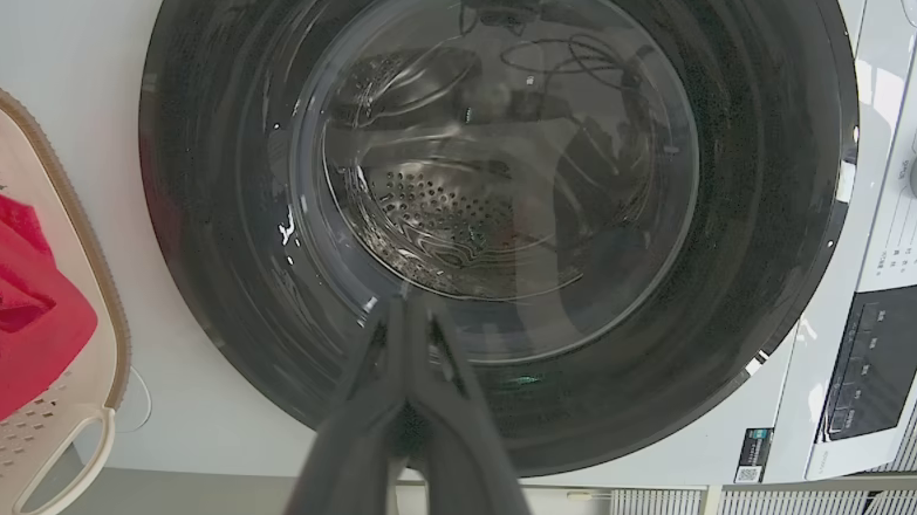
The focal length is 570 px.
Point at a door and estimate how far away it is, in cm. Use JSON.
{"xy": [495, 141], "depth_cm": 41.9}
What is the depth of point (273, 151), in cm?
39.7
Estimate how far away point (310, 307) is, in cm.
42.4
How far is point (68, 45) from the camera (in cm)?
38.9
